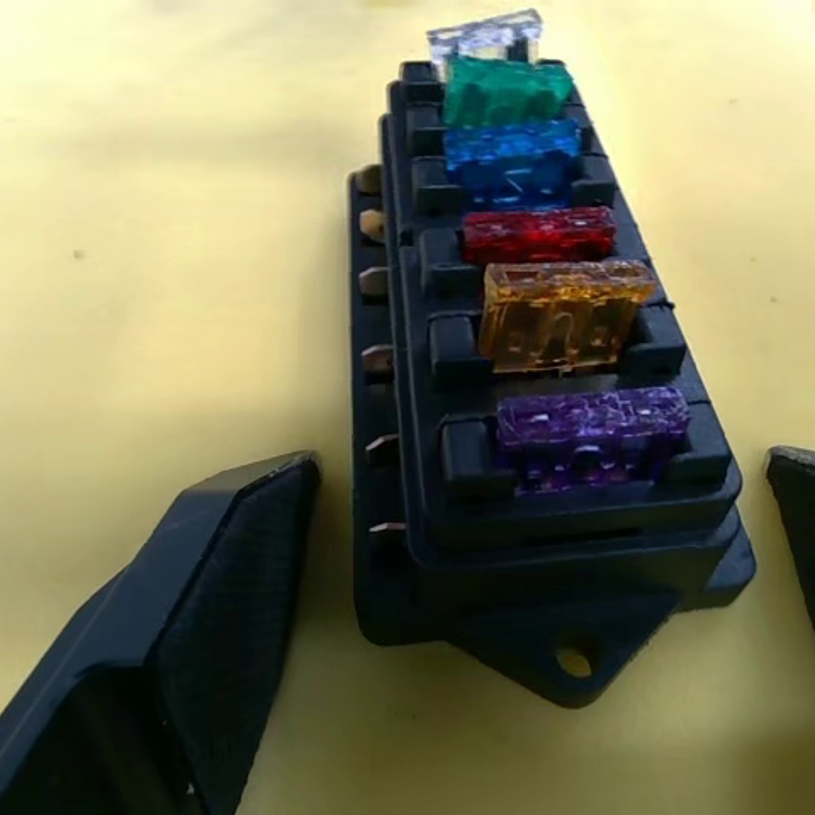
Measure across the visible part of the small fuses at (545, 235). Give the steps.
Real size ≈ 2.3 cm
Endpoints: (461, 239), (614, 233)
Apparent size = √((614 - 461)² + (239 - 233)²) = 153 px
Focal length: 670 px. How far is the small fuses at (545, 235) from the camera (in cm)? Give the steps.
Distance = focal length × real size / apparent size = 670 × 2.3 / 153 = 10.1 cm
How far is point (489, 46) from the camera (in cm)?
12.2
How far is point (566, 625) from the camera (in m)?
0.082
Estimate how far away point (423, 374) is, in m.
0.089
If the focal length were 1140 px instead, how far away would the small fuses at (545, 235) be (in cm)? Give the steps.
Distance = focal length × real size / apparent size = 1140 × 2.3 / 153 = 17.1 cm
